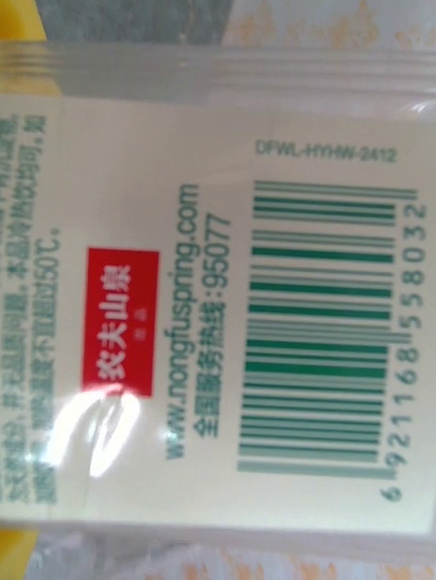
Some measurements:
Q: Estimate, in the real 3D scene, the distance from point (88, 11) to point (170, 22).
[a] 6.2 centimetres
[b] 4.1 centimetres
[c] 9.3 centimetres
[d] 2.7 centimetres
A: c
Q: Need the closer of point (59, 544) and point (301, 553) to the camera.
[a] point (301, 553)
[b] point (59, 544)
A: b
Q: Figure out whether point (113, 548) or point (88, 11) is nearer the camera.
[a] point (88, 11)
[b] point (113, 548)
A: a
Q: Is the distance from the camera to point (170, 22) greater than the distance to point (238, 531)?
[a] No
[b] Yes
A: a
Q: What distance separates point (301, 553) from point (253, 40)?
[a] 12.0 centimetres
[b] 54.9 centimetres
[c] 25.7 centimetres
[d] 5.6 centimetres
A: b
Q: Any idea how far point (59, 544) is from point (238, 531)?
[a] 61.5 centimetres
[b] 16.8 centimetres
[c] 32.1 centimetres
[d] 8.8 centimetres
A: c
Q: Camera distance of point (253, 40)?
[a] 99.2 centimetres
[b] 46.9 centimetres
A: b
